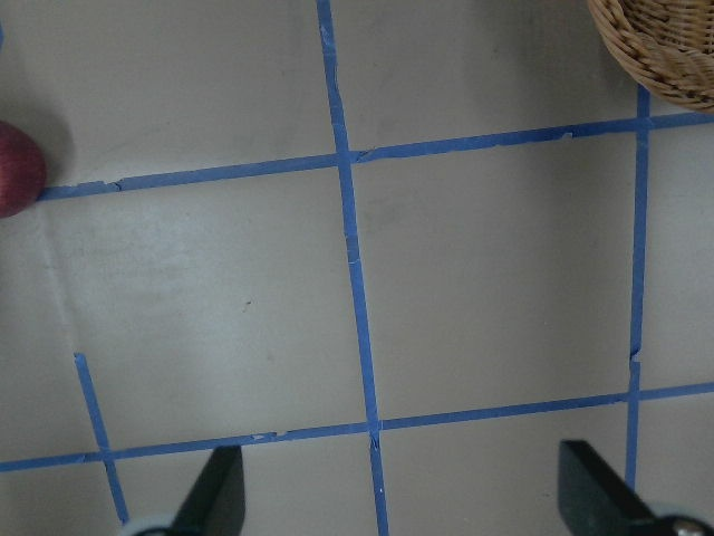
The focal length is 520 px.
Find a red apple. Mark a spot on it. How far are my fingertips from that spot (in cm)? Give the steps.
Where the fingertips would meet: pixel (397, 455), depth ≈ 16.0 cm
Red apple: pixel (23, 170), depth ≈ 37.3 cm
Forward = object depth - fingertip depth = 37.3 - 16.0 = 21.3 cm
Right of the fingertips ≈ -25.4 cm
Down from the fingertips ≈ -12.8 cm
Total distance = √(forward² + right² + down²) = √(21.3² + (-25.4)² + (-12.8)²) = 35.5 cm
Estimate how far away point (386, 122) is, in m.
0.40
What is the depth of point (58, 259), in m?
0.42
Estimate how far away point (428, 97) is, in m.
0.40
